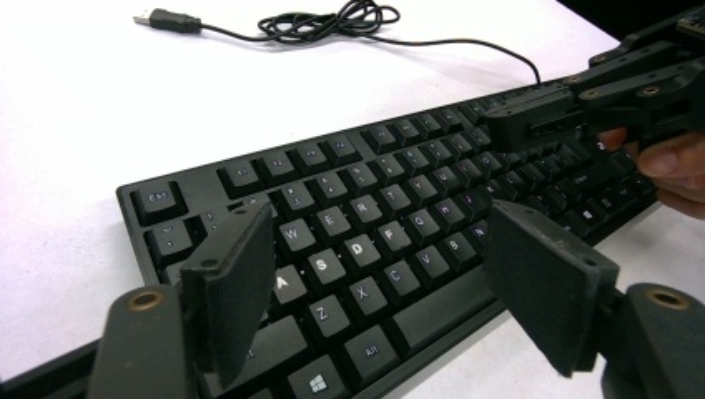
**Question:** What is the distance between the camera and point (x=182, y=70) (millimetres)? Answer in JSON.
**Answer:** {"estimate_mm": 241}

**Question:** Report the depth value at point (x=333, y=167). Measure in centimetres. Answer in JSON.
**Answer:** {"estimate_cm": 19.5}

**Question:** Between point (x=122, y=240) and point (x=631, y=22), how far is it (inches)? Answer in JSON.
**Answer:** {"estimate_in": 29.2}

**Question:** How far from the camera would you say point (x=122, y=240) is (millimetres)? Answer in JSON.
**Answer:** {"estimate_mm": 162}

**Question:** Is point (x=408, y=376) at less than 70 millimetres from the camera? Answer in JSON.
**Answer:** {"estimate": false}

